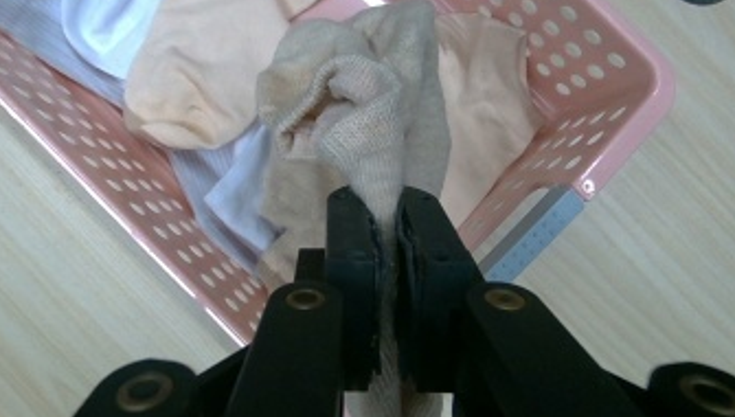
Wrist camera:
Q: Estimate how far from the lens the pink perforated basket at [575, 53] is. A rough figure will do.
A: Roughly 0.23 meters.
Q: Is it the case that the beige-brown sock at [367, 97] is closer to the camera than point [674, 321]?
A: Yes.
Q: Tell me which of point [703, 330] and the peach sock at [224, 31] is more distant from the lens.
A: Point [703, 330].
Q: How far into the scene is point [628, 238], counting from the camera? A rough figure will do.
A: Roughly 0.29 meters.
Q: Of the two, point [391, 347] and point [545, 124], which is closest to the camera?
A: Point [391, 347].
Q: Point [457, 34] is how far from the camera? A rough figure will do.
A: Roughly 0.27 meters.
